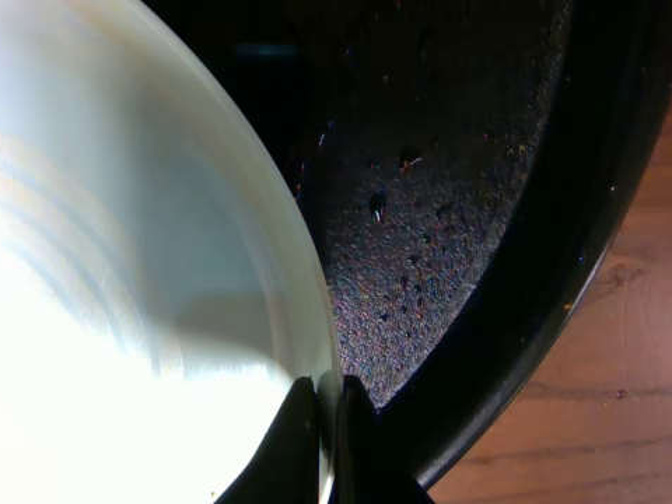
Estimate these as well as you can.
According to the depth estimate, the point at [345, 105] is 110 millimetres from the camera.
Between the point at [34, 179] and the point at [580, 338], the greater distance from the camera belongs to the point at [580, 338].
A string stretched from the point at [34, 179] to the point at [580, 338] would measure 158 millimetres.
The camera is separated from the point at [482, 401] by 132 millimetres.
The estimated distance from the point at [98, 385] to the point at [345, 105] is 94 millimetres.
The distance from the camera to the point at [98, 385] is 114 millimetres.
